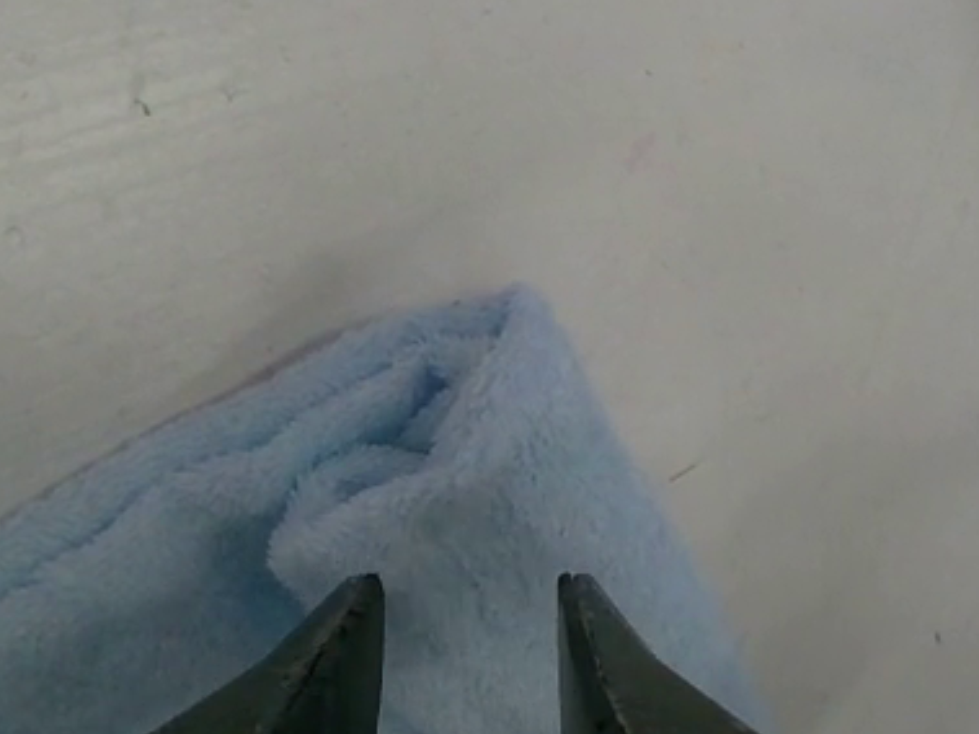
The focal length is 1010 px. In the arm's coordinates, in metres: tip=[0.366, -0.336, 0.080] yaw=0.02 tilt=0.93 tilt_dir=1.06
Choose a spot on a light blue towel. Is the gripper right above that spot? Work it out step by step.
Light blue towel: pixel (435, 450)
Where the gripper would land: (352, 540)
Offset right in the picture: about 0.017 m
Offset up in the picture: about 0.015 m
Picture right, in the arm's axes = (cos(yaw), sin(yaw)) = (cos(0.02), sin(0.02)) = (1.000, 0.020)
Picture up, in the arm's axes = (-sin(yaw), cos(yaw)) = (-0.020, 1.000)
Move = offset right * picture right + offset up * picture up = 0.017 * (1.000, 0.020) + 0.015 * (-0.020, 1.000) = (0.017, 0.015) m
New position = tip + move = (0.366, -0.336) + (0.017, 0.015) = (0.383, -0.321) m
Length of the move = sqrt(0.017^2 + 0.015^2) = 0.023 m
Lined up (within 0.02 m)? 0.023 >= 0.02, so no
